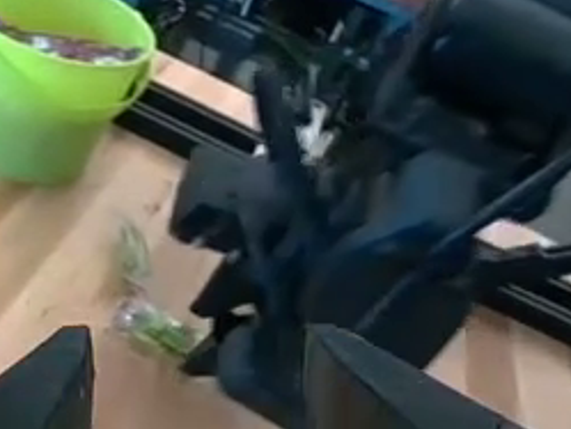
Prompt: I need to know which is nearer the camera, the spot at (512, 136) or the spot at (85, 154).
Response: The spot at (512, 136) is closest.

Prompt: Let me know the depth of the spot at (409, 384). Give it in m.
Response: Its depth is about 0.089 m.

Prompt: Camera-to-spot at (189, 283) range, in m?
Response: Estimated at 0.531 m.

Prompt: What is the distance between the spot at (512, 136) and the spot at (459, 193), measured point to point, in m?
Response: I'd say 0.048 m.

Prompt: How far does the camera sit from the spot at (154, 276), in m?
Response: About 0.519 m from the camera.

